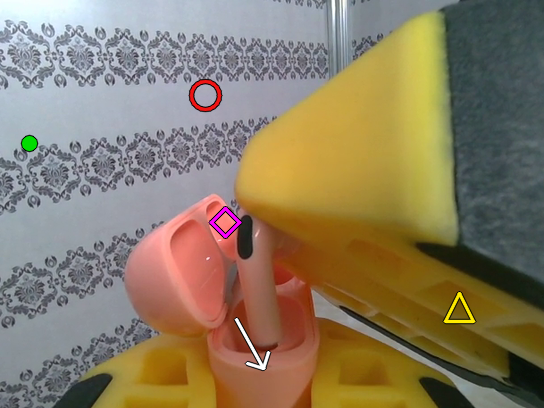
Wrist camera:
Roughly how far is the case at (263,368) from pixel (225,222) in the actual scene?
Approximately 2.1 inches

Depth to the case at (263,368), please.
Approximately 2.2 inches

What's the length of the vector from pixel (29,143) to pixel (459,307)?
Approximately 18.7 inches

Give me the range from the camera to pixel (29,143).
Approximately 15.6 inches

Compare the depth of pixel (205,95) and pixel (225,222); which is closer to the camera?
Pixel (225,222)

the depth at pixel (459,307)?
Approximately 1.8 inches

